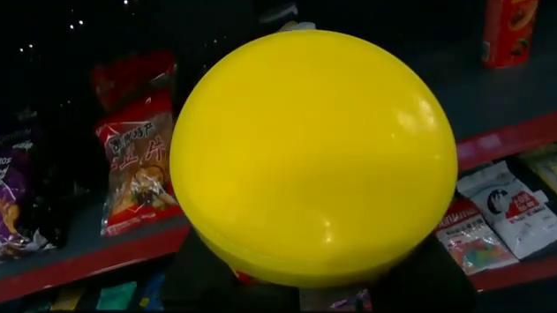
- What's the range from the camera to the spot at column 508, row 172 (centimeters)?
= 73.8
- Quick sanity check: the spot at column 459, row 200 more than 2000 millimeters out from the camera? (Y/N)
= N
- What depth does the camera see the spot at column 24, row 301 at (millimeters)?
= 1002
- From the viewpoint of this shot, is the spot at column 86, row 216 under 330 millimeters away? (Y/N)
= N
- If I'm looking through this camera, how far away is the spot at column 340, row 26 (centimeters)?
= 60.6
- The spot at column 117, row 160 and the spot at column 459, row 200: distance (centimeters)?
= 80.2
